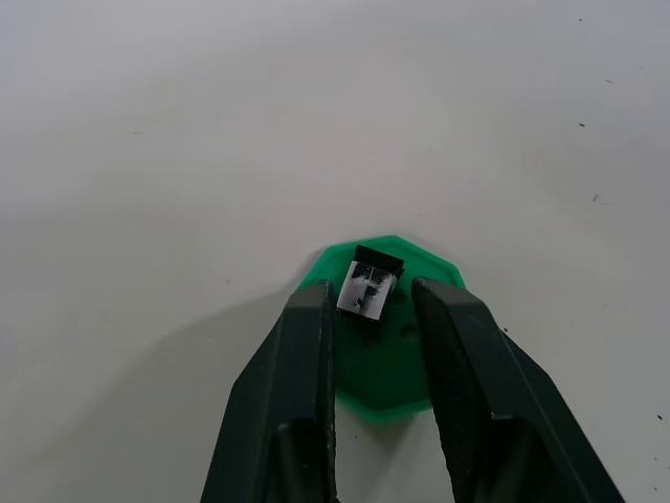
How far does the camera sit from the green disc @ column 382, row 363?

Approx. 97mm.

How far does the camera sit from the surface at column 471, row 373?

Approx. 64mm.

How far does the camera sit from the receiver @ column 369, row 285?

Approx. 104mm.

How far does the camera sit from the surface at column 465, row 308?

Approx. 75mm.

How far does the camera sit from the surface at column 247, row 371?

Approx. 68mm.

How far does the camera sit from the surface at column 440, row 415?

Approx. 79mm.

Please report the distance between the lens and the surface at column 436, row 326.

Approx. 82mm.

